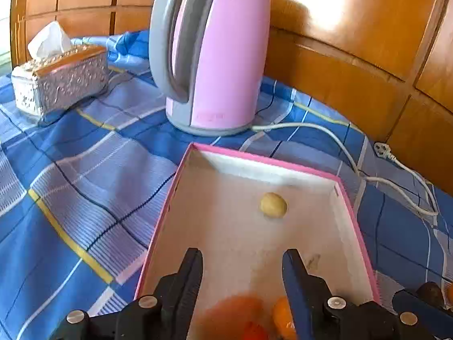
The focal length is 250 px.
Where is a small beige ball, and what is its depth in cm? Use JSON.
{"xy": [272, 204], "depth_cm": 24.5}
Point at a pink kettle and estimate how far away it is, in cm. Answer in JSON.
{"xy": [211, 9], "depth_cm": 23.3}
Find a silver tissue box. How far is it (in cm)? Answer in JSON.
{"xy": [52, 84], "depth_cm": 28.0}
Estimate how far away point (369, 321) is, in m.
0.07
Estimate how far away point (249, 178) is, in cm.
29.4
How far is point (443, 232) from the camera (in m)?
0.32
